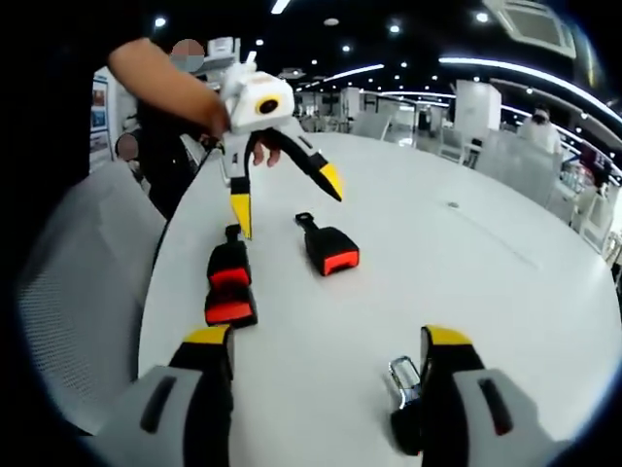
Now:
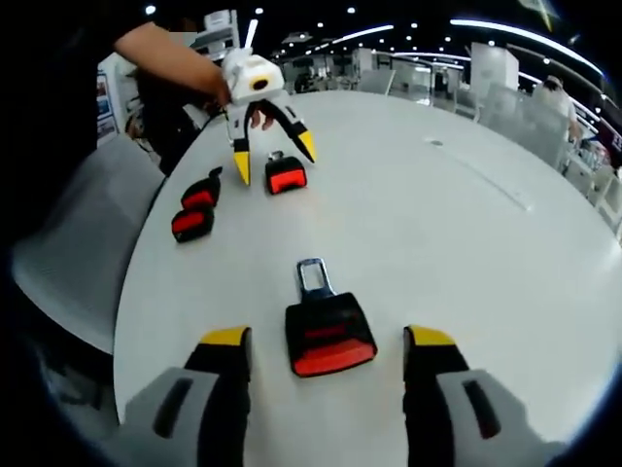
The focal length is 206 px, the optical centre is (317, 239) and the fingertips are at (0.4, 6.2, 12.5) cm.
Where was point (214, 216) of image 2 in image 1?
[254, 299]
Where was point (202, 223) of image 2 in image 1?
[246, 315]
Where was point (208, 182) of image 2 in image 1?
[234, 250]
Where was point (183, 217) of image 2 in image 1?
[219, 304]
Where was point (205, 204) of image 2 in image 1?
[241, 284]
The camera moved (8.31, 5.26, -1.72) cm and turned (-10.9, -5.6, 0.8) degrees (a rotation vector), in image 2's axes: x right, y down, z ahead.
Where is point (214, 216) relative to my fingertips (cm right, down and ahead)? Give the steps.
Match in image 1: (254, 299)
Lens distortion: too large to triangulate
Depth ≈ 23.9 cm
Right of the camera ≈ -13.2 cm
Down from the camera ≈ -2.9 cm
Offset = (right, down, depth) − fingertips = (-13.2, -2.9, 23.9) − (0.4, 6.2, 12.5) = (-13.6, -9.1, 11.4) cm
If I closed now, would that point be between the fingertips? no
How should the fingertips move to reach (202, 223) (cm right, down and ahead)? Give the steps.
Match in image 1: (246, 315)
Lens distortion: too large to triangulate
Depth ≈ 20.5 cm
Right of the camera ≈ -12.9 cm
Down from the camera ≈ -1.8 cm
Offset = (right, down, depth) − fingertips = (-12.9, -1.8, 20.5) − (0.4, 6.2, 12.5) = (-13.3, -8.0, 8.0) cm
If I closed now, would that point be between the fingertips? no
